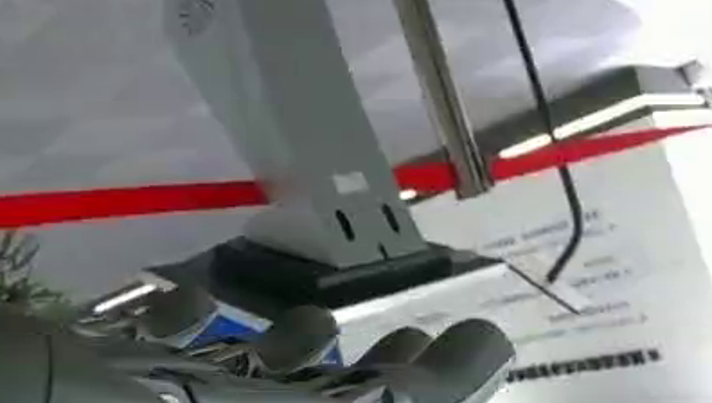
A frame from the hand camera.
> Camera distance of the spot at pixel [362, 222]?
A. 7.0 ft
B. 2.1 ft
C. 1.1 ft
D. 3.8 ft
D
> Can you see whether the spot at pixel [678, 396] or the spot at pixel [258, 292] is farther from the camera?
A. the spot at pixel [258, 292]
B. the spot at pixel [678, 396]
B
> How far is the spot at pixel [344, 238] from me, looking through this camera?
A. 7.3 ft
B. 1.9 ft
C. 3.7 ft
C
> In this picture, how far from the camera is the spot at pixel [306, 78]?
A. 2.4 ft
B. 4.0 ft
B
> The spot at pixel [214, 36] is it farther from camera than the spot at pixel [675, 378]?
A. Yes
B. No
B
